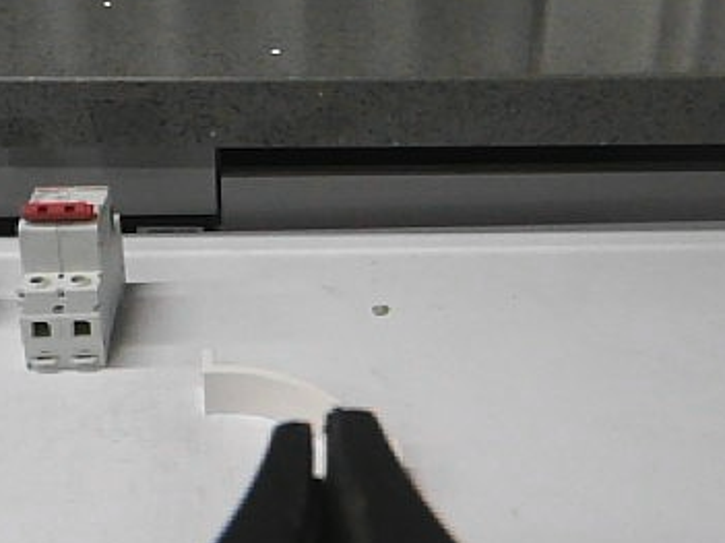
Of the two, point [391, 100] and point [354, 484], which is closest to the camera?
Answer:
Point [354, 484] is the nearer one.
Which of these two is further from the camera: point [569, 306], point [705, 484]?
Answer:
Point [569, 306].
Please tell me the depth of point [141, 385] as seen from the camera. [mm]
Answer:
I'd say 449 millimeters.
From this vantage point, how far off is point [585, 358]? [mm]
Answer:
476 millimeters, roughly.
Is point [261, 428] less than 200 millimeters away from where the picture was taken?
Answer:
Nope
How far is point [141, 385] away from point [391, 100]? [mm]
Answer:
Estimated: 198 millimeters.
